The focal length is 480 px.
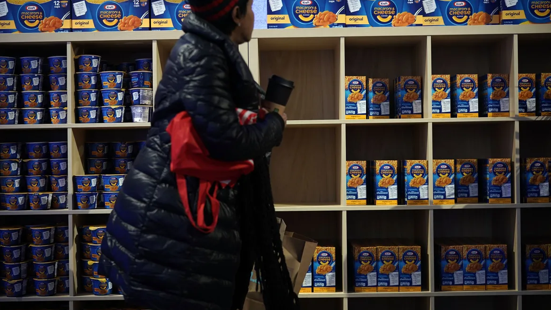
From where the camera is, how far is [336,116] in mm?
2858

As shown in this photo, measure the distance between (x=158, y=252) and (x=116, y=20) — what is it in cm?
188

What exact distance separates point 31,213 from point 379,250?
1935mm

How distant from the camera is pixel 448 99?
271 centimetres

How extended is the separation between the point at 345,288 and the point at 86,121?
170cm

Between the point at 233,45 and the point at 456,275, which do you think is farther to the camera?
the point at 456,275

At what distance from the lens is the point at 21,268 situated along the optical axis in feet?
8.70

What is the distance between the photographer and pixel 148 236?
1243 mm

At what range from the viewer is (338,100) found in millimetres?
2815

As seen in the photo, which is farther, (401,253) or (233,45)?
(401,253)

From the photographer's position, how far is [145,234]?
49.0 inches

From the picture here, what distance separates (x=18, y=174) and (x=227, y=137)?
200cm

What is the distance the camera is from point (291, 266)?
2047 mm

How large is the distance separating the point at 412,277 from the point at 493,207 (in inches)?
22.7

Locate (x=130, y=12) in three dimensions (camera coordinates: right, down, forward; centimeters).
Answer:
(-82, -80, 270)

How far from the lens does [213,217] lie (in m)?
1.27

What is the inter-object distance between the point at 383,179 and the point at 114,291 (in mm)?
1621

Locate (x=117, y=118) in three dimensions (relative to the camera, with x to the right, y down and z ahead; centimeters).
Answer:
(-88, -20, 267)

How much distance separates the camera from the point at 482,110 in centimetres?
274

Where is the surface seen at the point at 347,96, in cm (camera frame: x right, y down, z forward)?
(40, -33, 269)
